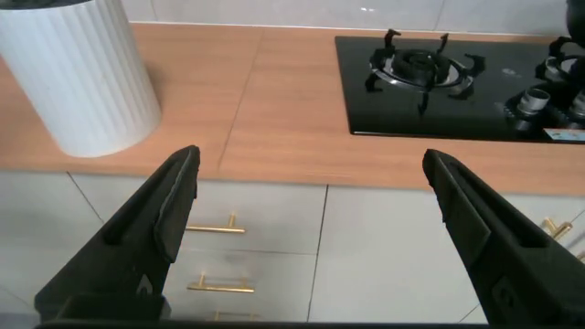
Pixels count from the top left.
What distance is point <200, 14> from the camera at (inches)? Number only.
34.4
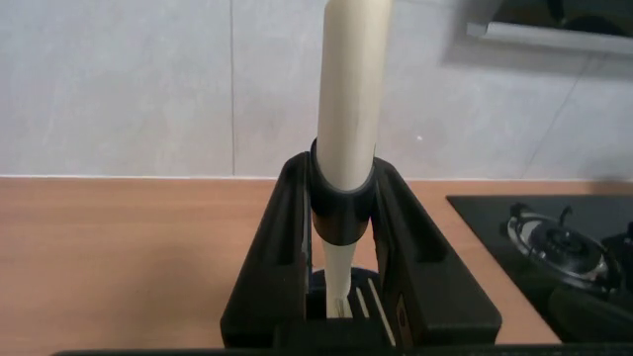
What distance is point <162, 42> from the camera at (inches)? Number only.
24.1
